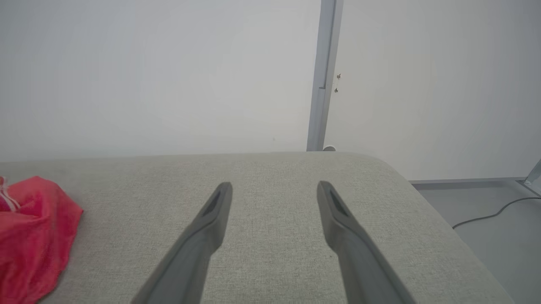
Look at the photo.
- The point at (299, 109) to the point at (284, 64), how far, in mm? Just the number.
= 128
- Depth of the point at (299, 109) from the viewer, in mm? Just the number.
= 585
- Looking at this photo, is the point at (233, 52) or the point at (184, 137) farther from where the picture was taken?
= point at (184, 137)
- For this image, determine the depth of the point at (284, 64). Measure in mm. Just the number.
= 522
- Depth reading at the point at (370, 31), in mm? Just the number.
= 526
